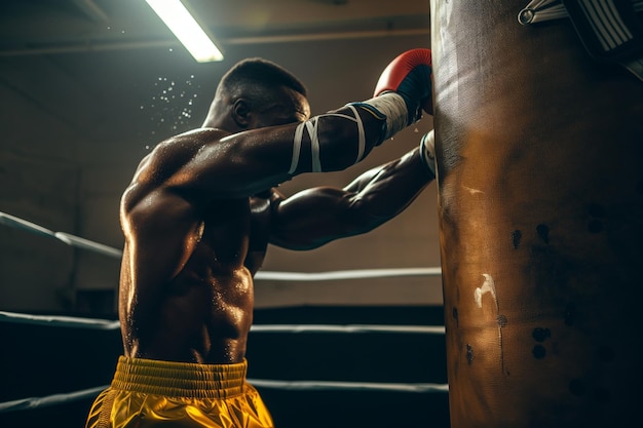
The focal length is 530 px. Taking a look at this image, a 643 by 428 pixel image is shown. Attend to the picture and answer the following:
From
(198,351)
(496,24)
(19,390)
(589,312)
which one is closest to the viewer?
(589,312)

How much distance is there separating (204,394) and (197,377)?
0.17 ft

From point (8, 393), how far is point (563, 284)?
3.26 meters

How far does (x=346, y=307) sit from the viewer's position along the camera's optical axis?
4.24 meters

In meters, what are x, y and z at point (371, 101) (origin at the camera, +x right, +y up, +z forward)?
(0.13, 0.29, 1.37)

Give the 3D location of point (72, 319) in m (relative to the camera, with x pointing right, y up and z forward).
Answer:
(-1.03, -0.44, 2.18)

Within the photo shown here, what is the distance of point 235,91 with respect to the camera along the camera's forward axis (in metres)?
1.74

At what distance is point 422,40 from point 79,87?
3119 millimetres

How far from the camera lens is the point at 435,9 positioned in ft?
3.10

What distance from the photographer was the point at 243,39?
421cm

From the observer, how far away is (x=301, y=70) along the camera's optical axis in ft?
15.4

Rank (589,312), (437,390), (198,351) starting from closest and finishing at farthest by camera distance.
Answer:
(589,312), (198,351), (437,390)

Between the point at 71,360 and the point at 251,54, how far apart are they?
2.79 metres

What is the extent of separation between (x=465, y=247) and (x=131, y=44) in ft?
13.5

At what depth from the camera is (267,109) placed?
169cm

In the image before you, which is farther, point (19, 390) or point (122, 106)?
point (122, 106)

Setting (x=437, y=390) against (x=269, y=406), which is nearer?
(x=437, y=390)

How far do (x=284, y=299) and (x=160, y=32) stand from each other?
2346 millimetres

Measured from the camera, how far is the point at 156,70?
180 inches

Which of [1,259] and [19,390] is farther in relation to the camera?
[1,259]

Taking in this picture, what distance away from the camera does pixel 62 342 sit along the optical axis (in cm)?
347

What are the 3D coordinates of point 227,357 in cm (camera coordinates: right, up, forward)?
(-26, -40, 148)

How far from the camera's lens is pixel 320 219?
1933 millimetres
